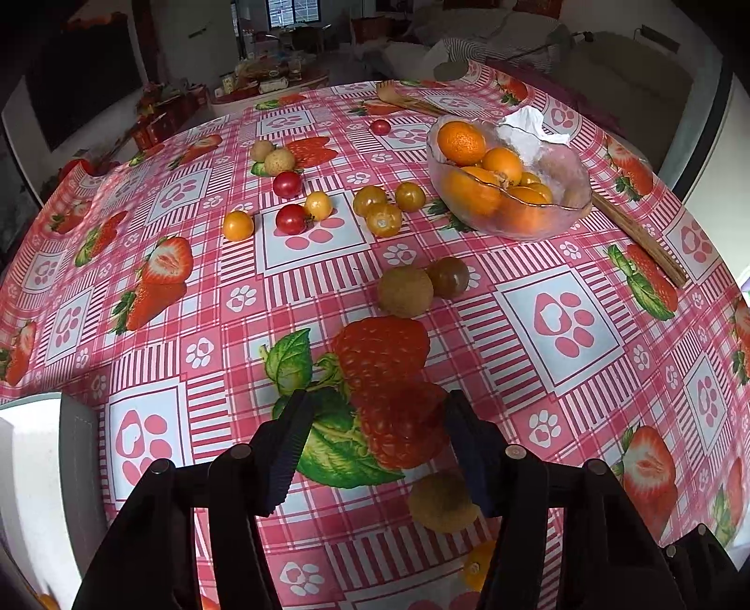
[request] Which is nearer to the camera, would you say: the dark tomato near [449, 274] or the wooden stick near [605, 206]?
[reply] dark tomato
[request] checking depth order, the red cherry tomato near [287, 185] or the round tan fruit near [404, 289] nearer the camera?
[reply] round tan fruit
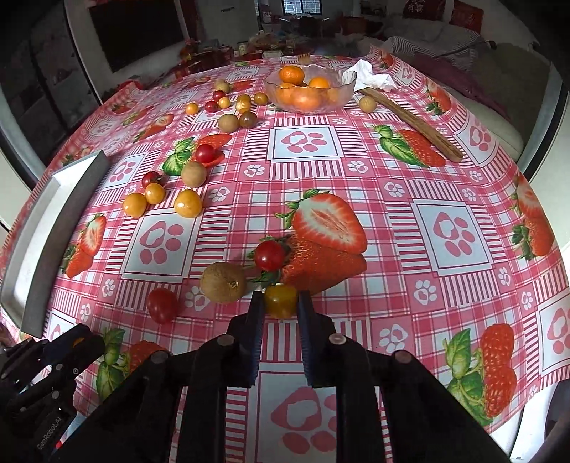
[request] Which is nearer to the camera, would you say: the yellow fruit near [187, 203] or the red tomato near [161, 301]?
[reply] red tomato
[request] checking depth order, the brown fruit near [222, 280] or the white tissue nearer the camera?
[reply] brown fruit
